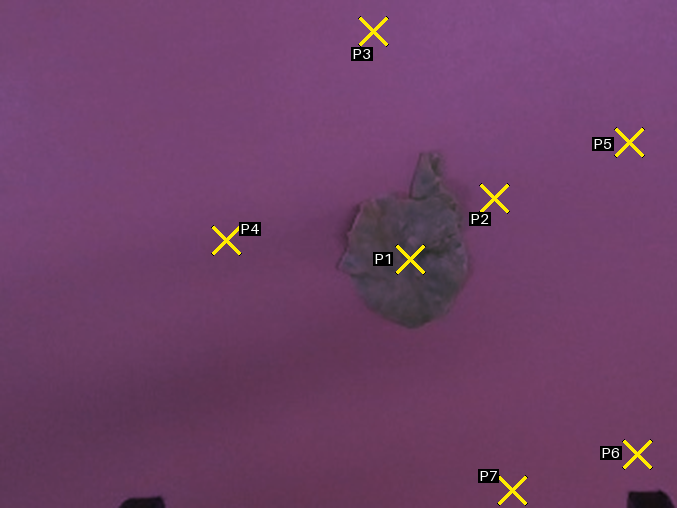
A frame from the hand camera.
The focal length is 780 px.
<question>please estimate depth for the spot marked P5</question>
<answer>57.6 centimeters</answer>
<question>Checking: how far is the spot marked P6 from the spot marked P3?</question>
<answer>40.4 centimeters</answer>
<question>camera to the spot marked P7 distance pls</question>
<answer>64.7 centimeters</answer>
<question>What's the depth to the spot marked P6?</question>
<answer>62.7 centimeters</answer>
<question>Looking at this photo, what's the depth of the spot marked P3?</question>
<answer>58.6 centimeters</answer>
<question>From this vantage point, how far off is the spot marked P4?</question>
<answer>63.6 centimeters</answer>
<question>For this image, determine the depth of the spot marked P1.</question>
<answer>61.1 centimeters</answer>
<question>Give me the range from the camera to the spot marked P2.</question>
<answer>60.0 centimeters</answer>
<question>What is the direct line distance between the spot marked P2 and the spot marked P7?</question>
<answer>24.8 centimeters</answer>
